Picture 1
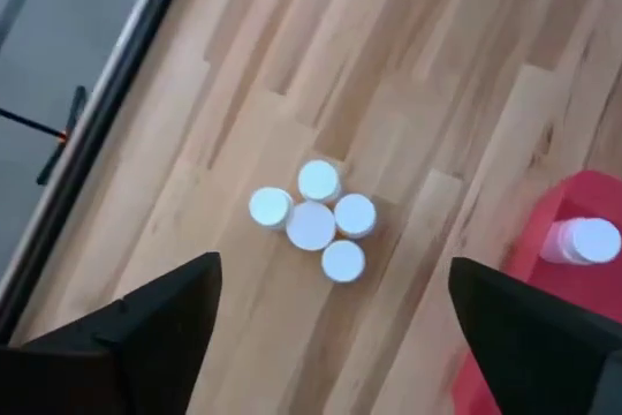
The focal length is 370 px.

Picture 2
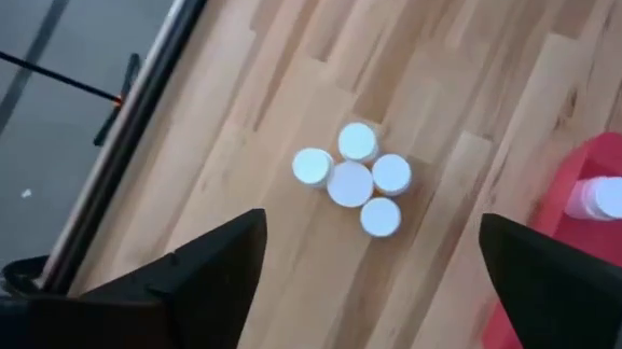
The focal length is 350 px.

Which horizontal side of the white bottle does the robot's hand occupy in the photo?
left
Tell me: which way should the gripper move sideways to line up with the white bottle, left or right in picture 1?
right
